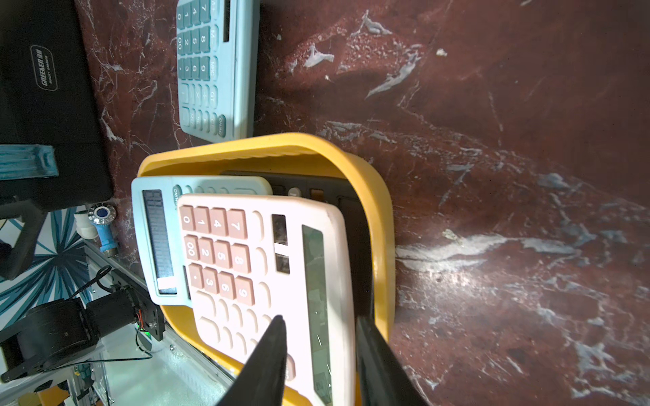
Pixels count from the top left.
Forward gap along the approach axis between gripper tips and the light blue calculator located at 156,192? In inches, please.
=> To be level with the light blue calculator located at 156,192, the gripper must still advance 4.9 inches.
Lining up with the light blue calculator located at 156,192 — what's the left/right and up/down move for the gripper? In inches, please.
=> Relative to where the gripper currently aims, the light blue calculator located at 156,192 lies 5.9 inches left and 0.0 inches up.
